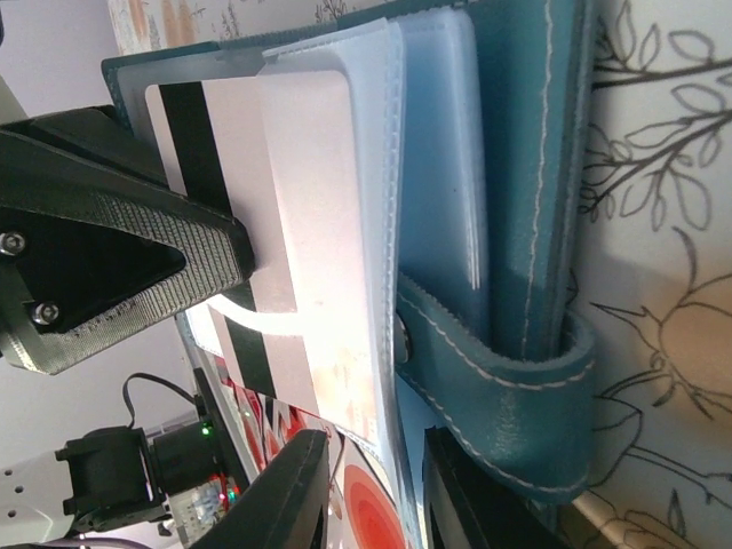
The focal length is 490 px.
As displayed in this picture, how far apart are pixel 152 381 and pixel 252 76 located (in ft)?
2.622

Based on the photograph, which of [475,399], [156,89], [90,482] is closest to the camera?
[475,399]

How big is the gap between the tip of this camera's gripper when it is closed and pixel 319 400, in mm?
27

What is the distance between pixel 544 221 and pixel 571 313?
0.013m

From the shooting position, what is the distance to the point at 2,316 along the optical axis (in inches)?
5.26

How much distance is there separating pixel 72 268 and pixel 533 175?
0.420ft

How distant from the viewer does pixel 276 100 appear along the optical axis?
0.091m

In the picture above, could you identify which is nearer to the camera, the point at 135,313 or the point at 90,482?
the point at 135,313

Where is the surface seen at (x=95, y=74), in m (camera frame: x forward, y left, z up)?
(0.582, 0.319, 0.235)

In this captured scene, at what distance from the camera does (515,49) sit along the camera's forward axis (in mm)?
61

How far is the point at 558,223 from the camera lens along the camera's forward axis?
6.3 centimetres

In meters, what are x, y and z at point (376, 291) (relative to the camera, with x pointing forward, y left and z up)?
(0.085, -0.002, -0.003)

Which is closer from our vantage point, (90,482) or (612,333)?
(612,333)

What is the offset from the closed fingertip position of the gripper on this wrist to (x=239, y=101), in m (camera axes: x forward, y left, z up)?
(0.004, 0.029, 0.070)

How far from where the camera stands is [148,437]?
2.676ft

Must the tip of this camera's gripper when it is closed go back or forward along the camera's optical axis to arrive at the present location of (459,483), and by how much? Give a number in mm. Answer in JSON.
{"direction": "back", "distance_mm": 27}

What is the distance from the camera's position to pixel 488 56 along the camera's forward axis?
2.59 inches

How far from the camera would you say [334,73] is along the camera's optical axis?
0.078 metres

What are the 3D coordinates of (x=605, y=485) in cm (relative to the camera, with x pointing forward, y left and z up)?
(6.7, -3.3, -2.9)

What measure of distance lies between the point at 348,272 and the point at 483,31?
1.80 inches

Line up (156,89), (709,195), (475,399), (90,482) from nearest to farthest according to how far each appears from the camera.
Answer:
(709,195), (475,399), (156,89), (90,482)

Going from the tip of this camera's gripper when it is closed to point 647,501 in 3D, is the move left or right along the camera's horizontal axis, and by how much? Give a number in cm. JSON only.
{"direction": "right", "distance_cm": 3.2}

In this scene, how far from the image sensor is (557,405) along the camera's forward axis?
0.210 ft

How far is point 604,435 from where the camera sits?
0.212ft

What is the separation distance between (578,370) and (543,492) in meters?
0.020

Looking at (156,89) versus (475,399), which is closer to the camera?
(475,399)

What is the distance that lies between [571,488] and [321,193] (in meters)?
0.063
